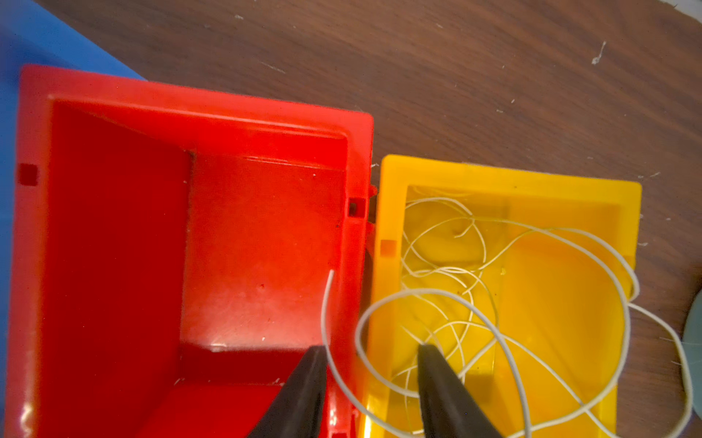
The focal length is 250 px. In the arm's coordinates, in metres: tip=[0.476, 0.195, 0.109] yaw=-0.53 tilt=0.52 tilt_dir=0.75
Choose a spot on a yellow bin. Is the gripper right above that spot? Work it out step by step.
Yellow bin: pixel (494, 174)
Spot straight below the gripper: (359, 348)
Gap right in the image ≈ 0.062 m
Gap up in the image ≈ 0.071 m
Image right, in the arm's axes = (cos(yaw), sin(yaw)) = (cos(-0.53), sin(-0.53)) = (0.863, -0.506)
Image up, in the arm's axes = (-sin(yaw), cos(yaw)) = (0.506, 0.863)
Move = gap right · image right + gap up · image up = 0.062 · (0.863, -0.506) + 0.071 · (0.506, 0.863) = (0.089, 0.030) m
Goal = tip + move = (0.476, 0.195) + (0.089, 0.030) = (0.565, 0.225) m
Distance to move = √(0.089² + 0.030²) = 0.094 m
Lined up (within 0.02 m)? 0.094 ≥ 0.02, so no
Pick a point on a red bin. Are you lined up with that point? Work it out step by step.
Red bin: pixel (190, 94)
Spot straight below the gripper: (359, 348)
Gap right in the image ≈ -0.067 m
Gap up in the image ≈ 0.095 m
Image right, in the arm's axes = (cos(yaw), sin(yaw)) = (cos(-0.53), sin(-0.53)) = (0.863, -0.506)
Image up, in the arm's axes = (-sin(yaw), cos(yaw)) = (0.506, 0.863)
Move = gap right · image right + gap up · image up = -0.067 · (0.863, -0.506) + 0.095 · (0.506, 0.863) = (-0.010, 0.116) m
Goal = tip + move = (0.476, 0.195) + (-0.010, 0.116) = (0.466, 0.311) m
Distance to move = √((-0.010)² + 0.116²) = 0.116 m
Lined up (within 0.02 m)? 0.116 ≥ 0.02, so no
